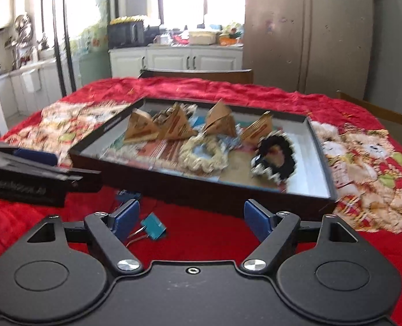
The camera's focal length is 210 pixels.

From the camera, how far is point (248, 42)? around 122.5 centimetres
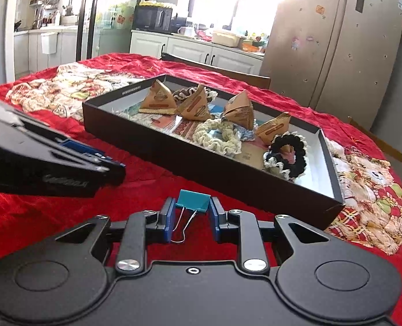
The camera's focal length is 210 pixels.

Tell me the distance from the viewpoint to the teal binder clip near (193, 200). around 15.7 centimetres
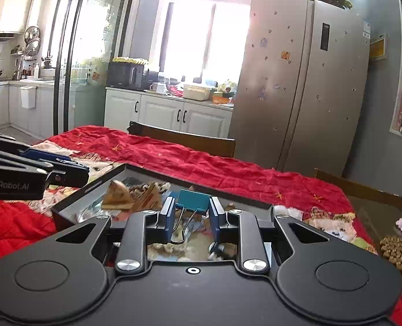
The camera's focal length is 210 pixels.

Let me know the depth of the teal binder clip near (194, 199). around 15.4 centimetres
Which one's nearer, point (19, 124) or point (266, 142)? point (266, 142)
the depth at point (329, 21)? around 104.2 centimetres
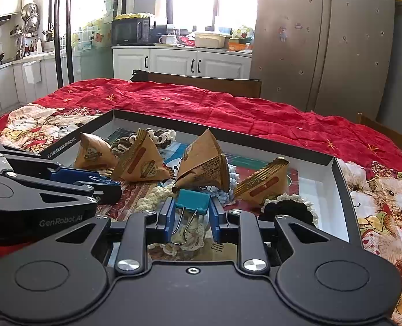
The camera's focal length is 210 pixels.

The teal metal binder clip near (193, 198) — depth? around 16.3 centimetres
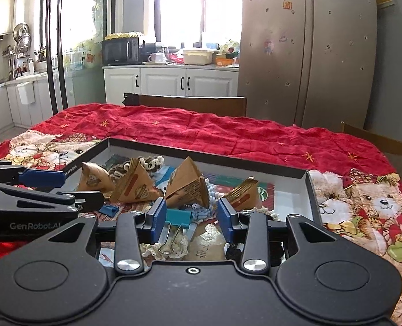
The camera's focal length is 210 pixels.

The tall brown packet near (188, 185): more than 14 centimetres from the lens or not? yes
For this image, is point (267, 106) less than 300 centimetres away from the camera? yes
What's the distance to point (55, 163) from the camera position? around 33.5 centimetres
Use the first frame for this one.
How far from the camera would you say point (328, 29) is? around 100.2 centimetres
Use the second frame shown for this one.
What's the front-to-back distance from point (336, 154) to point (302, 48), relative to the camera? around 77.0 centimetres
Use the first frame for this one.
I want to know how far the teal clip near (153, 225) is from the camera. around 20.1 centimetres
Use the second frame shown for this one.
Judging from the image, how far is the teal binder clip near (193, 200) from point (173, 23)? around 214.9 centimetres
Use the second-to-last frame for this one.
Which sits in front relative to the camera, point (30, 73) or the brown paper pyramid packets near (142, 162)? the brown paper pyramid packets near (142, 162)
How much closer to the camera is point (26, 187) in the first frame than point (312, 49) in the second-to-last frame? 90.9 centimetres
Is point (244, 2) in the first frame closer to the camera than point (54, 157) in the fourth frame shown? no
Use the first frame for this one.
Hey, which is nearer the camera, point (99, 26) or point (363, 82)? point (363, 82)
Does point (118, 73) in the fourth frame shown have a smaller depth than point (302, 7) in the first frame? no
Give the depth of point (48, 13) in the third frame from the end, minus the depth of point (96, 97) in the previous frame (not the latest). 190.6 centimetres
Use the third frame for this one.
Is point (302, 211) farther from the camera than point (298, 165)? no
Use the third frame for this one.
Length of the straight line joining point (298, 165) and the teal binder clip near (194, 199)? around 143.9 centimetres
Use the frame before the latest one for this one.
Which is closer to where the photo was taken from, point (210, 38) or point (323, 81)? point (323, 81)
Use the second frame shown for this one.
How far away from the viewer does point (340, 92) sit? around 116.0 centimetres
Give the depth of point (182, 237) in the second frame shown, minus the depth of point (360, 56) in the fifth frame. -78.1 centimetres
